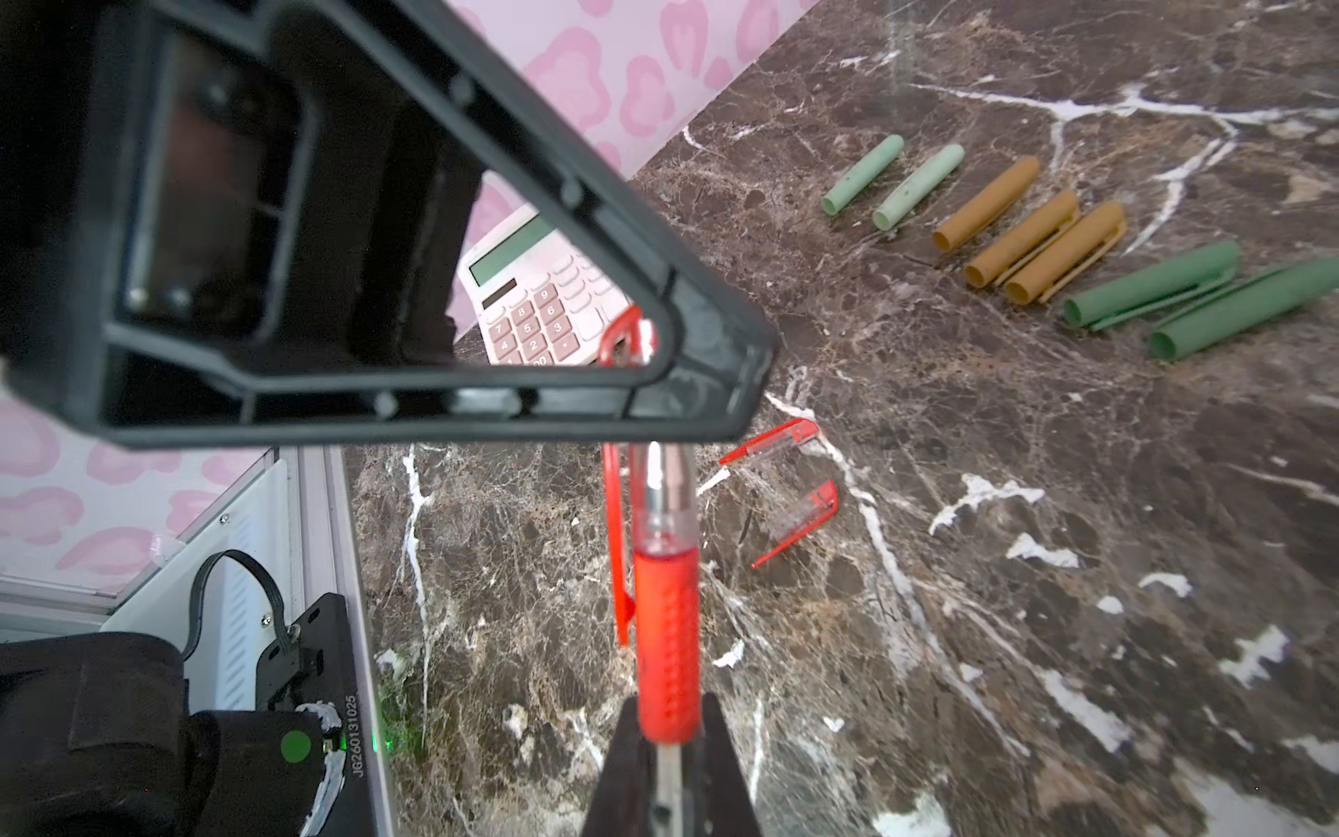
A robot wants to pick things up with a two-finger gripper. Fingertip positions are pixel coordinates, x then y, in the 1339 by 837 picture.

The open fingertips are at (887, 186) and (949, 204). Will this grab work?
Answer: Yes

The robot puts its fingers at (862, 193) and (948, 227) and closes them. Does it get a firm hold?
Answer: No

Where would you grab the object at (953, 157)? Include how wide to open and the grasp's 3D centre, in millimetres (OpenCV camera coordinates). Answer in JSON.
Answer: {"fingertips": [[893, 184], [945, 204]], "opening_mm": 35, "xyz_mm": [149, -122, 273]}

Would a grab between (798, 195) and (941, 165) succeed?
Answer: No

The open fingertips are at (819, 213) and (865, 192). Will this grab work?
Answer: No

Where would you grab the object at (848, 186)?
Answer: [[838, 174], [886, 193]]

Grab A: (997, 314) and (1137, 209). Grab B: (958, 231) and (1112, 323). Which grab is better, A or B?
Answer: A

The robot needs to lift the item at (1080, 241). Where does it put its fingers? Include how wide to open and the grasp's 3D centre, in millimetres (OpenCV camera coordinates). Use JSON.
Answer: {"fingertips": [[941, 293], [1156, 218]], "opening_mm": 90, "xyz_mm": [183, -72, 226]}

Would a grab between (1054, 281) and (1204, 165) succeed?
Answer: No

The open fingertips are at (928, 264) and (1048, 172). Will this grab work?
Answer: Yes

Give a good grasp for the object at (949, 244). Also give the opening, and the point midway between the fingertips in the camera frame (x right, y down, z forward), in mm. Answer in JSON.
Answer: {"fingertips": [[925, 265], [1051, 170]], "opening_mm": 77, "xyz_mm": [170, -98, 246]}

